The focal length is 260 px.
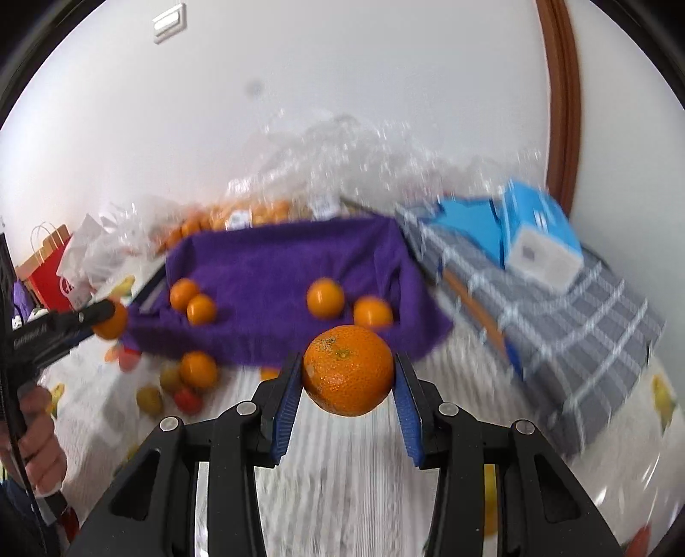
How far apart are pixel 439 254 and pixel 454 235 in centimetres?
4.1

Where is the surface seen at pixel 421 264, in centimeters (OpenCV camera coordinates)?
(8.5, -3.1, 29.5)

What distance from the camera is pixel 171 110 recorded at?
0.371 meters

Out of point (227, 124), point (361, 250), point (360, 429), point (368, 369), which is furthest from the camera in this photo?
point (227, 124)

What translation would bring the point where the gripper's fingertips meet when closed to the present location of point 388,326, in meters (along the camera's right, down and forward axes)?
(0.028, -0.011, 0.060)

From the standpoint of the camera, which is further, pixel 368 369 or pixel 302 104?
pixel 302 104

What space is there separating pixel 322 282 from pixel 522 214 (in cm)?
21.9

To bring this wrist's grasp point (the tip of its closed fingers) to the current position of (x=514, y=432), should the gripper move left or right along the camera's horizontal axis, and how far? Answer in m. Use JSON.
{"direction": "right", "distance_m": 0.049}

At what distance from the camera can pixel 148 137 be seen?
0.400 m

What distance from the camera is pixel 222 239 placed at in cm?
36.6

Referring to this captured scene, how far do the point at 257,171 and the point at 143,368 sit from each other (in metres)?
0.404

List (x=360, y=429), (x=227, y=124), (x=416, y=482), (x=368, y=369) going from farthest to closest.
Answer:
1. (x=227, y=124)
2. (x=360, y=429)
3. (x=416, y=482)
4. (x=368, y=369)

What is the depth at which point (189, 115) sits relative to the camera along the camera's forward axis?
385 millimetres

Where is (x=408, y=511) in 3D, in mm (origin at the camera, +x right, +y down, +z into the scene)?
(36, 131, 113)

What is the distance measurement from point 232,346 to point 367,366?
5.76 inches

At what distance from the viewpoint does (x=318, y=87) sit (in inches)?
14.58

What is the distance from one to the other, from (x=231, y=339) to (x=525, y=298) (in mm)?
251

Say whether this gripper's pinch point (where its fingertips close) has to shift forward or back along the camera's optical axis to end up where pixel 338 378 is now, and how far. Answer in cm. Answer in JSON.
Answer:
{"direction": "back", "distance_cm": 3.4}

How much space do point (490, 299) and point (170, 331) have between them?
0.925 ft

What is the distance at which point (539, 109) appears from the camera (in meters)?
0.335

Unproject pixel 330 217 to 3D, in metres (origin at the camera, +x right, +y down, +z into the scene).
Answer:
(-0.025, -0.110, 0.379)

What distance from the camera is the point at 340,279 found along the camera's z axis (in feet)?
0.938

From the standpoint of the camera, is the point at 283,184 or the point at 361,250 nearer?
the point at 361,250

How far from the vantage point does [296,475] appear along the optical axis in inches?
5.47

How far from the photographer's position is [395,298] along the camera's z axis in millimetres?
232

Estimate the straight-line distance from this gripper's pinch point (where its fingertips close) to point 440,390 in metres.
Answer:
0.093

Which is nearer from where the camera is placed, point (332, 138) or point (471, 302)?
point (471, 302)
